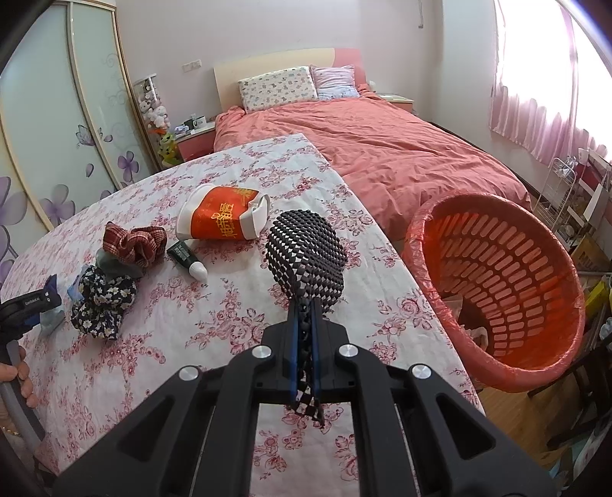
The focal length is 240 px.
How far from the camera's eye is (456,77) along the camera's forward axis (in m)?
1.745

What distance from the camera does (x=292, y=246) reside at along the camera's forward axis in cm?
14.4

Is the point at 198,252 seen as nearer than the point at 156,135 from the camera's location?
Yes

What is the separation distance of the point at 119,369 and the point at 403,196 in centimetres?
76.7

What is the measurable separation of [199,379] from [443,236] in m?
0.355

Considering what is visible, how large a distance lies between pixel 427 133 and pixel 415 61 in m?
1.891

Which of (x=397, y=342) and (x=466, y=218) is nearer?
(x=397, y=342)

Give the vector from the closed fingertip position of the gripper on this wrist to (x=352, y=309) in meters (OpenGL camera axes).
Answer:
(0.035, -0.009, -0.042)

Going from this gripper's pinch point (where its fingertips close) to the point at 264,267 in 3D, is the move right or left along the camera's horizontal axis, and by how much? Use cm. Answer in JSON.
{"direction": "left", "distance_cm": 3.7}

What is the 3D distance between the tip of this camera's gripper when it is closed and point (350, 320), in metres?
0.052

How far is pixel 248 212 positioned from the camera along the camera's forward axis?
21.5cm

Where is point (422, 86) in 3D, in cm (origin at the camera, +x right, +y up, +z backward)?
(149.8, 208.0, -217.0)

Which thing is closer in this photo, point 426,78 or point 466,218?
point 466,218

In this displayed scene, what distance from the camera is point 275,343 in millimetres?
86

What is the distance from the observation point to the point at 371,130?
46.42 inches

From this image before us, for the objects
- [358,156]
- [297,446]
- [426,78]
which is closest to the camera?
[297,446]

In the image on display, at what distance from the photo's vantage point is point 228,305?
0.185 m

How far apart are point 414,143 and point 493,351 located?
3.340 ft

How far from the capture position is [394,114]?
4.698 feet

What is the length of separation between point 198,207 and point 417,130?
1.411m

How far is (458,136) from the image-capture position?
2175 millimetres

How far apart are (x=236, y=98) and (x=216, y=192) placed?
85.31 inches

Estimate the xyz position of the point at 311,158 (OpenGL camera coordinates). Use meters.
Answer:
(0.011, 0.147, -0.360)

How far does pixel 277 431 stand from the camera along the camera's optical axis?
0.114 metres

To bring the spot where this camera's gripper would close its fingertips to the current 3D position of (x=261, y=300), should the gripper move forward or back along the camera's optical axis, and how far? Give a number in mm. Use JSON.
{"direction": "forward", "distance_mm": 57}

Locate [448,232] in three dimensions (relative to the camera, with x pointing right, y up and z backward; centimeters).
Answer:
(21.8, 2.7, -31.0)

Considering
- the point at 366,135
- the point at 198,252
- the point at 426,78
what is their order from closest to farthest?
the point at 198,252, the point at 366,135, the point at 426,78
